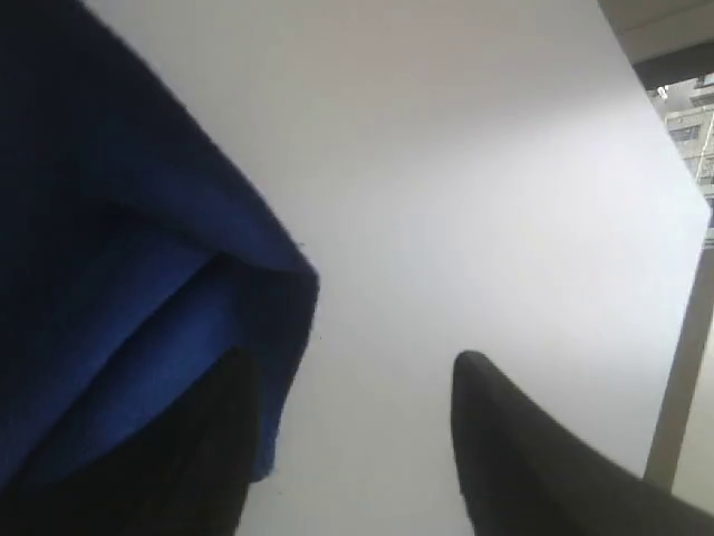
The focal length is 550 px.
How far is point (531, 329) from point (325, 459), in cm? Number only. Answer: 15.3
farther from camera: point (222, 34) than point (568, 158)? Reply YES or NO. Answer: NO.
Is point (325, 459) farther from the camera than point (464, 32)? Reply YES or NO. Answer: NO.
What's the camera depth reading for point (195, 401), in cm? Number only. Answer: 9.1
which of point (211, 56) and point (531, 329) does the camera see from farther away Answer: point (531, 329)
How far apart, point to point, are point (195, 401) and point (211, 56), in cm? Number only. Answer: 15.7
